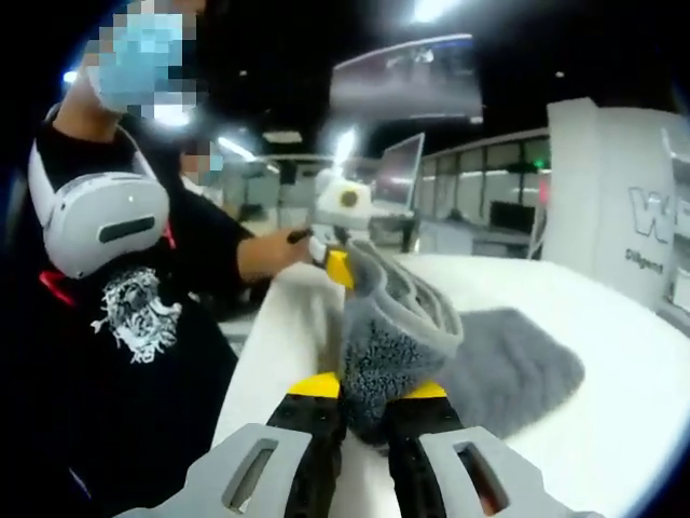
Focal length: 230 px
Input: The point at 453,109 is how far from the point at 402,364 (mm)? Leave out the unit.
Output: 700
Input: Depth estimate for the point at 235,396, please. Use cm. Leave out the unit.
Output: 15.7
